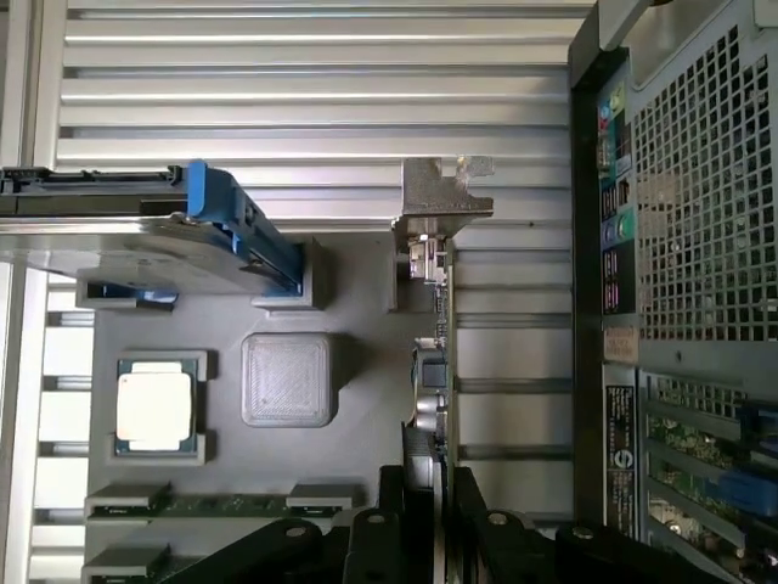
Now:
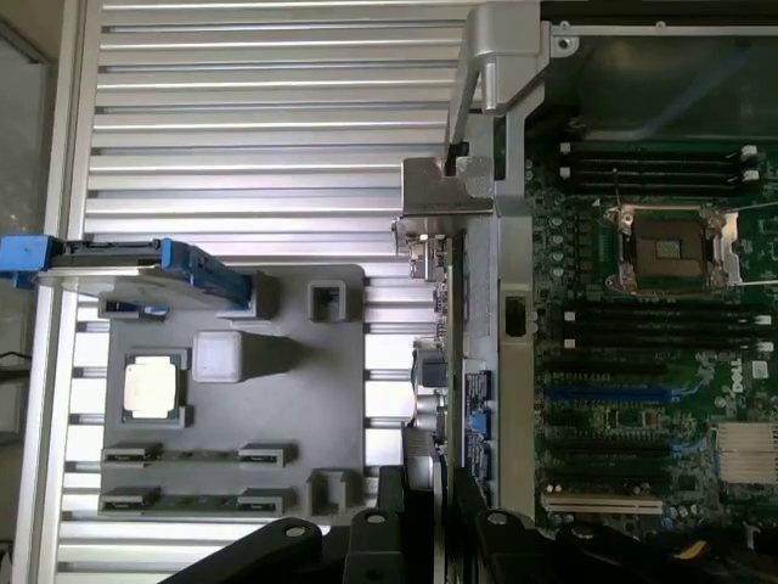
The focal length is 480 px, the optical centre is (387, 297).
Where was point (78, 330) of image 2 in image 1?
[49, 323]
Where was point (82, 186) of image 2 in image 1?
[50, 119]
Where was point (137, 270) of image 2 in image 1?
[139, 224]
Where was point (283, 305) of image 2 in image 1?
[343, 290]
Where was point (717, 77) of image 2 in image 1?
out of view
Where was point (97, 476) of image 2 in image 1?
[80, 530]
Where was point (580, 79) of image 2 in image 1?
out of view
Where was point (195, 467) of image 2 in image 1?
[222, 523]
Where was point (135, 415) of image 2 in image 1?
[133, 446]
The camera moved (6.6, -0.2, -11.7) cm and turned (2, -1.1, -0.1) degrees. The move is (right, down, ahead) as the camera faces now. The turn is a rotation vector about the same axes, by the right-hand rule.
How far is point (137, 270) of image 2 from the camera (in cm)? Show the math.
Same point in image 1: (139, 224)
Lens distortion: small
Without the rotation = (139, 224) rotated by (-2, 1.1, 0.1) degrees = (152, 241)
Disparity in y = 241 - 270 = -29 px
Pixels from centre = 241 - 297 = -56 px
Depth = (focal length × move down - pixels from centre × move ahead) / disparity = (480 × (-0.2) - (-56) × (-11.7)) / (-29) = (-96 - 655.2) / (-29) = -751.2 / (-29) = 25.9 cm
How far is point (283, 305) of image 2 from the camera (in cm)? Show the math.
Same point in image 1: (343, 290)
Lens distortion: small
Without the rotation = (343, 290) rotated by (-2, 1.1, 0.1) degrees = (352, 307)
Disparity in x = 352 - 283 = 69 px
Pixels from centre = 352 - 387 = -35 px
Depth = (focal length × move right - pixels from centre × move ahead) / disparity = (480 × 6.6 - (-35) × (-11.7)) / 69 = (3168 - 409.5) / 69 = 2758.5 / 69 = 40.0 cm
